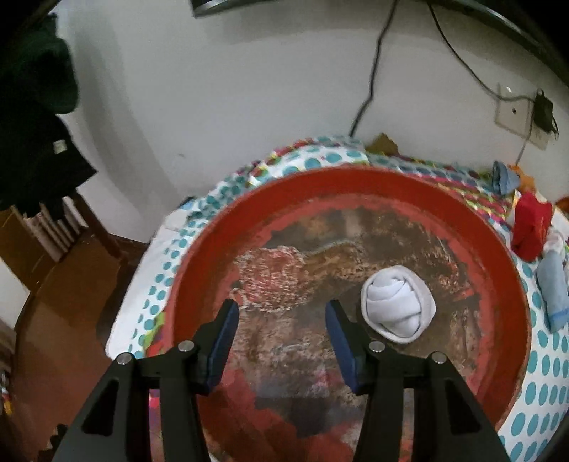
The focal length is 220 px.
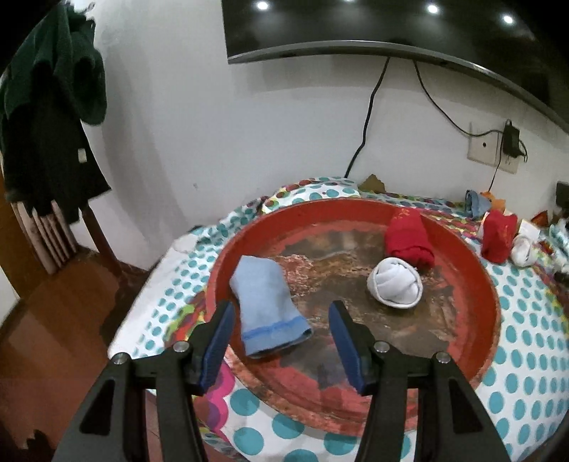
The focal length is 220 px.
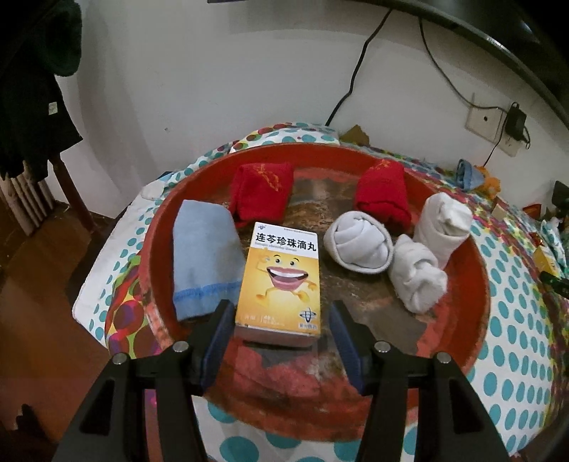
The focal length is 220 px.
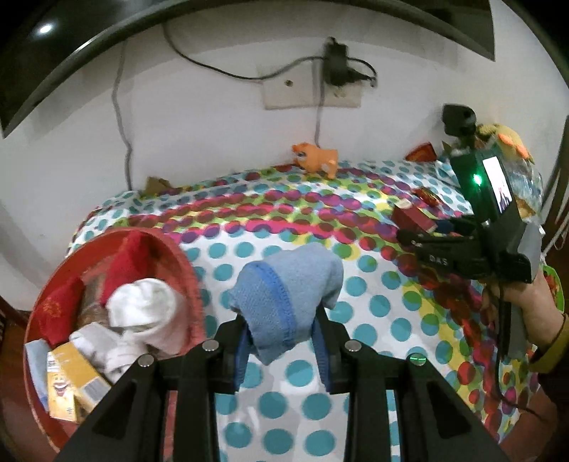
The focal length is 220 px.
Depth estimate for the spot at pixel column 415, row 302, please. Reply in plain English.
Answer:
From the lens, the spot at pixel column 415, row 302 is about 19.4 cm away.
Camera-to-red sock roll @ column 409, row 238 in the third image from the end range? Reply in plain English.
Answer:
Along the camera's viewing axis, the red sock roll @ column 409, row 238 in the third image from the end is 23.5 cm out.
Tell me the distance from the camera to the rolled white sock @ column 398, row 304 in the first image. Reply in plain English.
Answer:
The distance from the camera to the rolled white sock @ column 398, row 304 in the first image is 12.7 cm.
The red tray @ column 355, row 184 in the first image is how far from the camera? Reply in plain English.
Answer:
Seen from the camera, the red tray @ column 355, row 184 in the first image lies at a depth of 26.3 cm.
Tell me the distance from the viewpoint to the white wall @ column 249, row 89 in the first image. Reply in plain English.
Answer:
The distance from the camera to the white wall @ column 249, row 89 in the first image comes out to 35.1 cm.
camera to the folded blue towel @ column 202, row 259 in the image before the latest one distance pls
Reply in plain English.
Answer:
The folded blue towel @ column 202, row 259 in the image before the latest one sits 14.9 cm from the camera.
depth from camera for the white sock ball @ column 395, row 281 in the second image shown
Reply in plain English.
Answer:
From where the picture was taken, the white sock ball @ column 395, row 281 in the second image shown is about 18.5 cm away.
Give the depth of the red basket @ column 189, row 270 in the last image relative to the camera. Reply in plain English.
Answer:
Relative to the camera, the red basket @ column 189, row 270 in the last image sits at a depth of 19.7 cm.
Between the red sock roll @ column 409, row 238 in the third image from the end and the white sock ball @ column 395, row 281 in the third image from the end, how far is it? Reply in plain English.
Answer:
Measured in 3D, the distance from the white sock ball @ column 395, row 281 in the third image from the end to the red sock roll @ column 409, row 238 in the third image from the end is 8.2 cm.
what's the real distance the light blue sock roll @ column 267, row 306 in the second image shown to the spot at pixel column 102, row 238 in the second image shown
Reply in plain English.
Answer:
distance from the light blue sock roll @ column 267, row 306 in the second image shown to the spot at pixel column 102, row 238 in the second image shown is roughly 90.1 cm
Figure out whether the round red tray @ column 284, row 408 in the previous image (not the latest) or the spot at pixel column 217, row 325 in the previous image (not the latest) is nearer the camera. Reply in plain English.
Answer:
Looking at the spot at pixel column 217, row 325 in the previous image (not the latest) and the round red tray @ column 284, row 408 in the previous image (not the latest), the camera sits closer to the spot at pixel column 217, row 325 in the previous image (not the latest).
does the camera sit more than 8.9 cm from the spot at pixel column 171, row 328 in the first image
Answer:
yes
